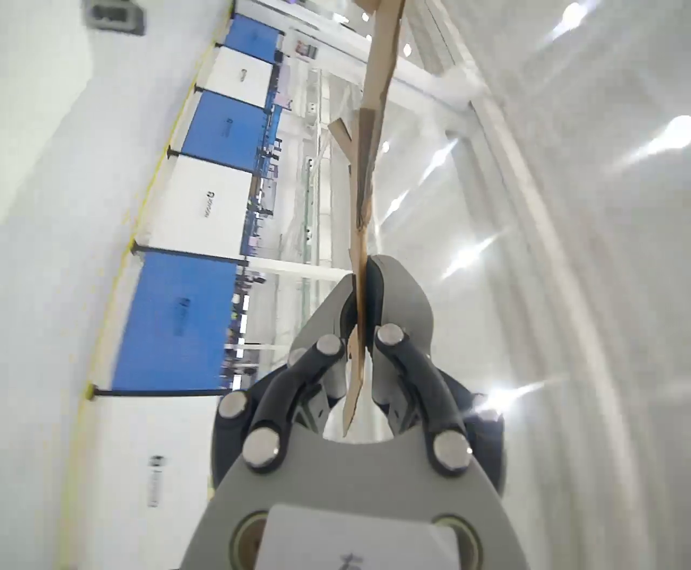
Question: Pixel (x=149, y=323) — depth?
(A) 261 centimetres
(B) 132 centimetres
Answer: A

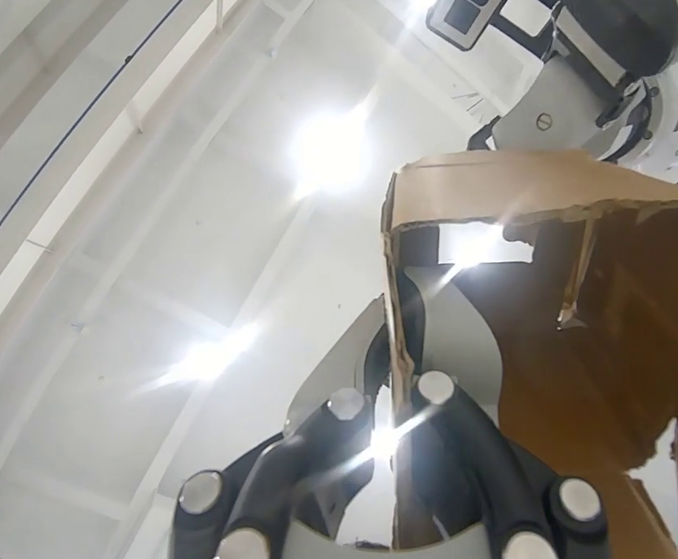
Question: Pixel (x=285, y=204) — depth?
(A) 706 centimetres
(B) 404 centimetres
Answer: B

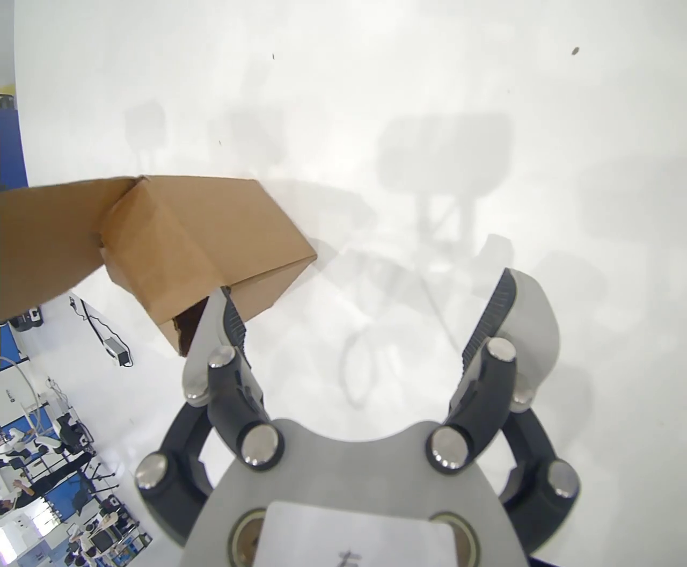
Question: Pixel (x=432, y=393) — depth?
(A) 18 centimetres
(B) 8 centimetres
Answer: A

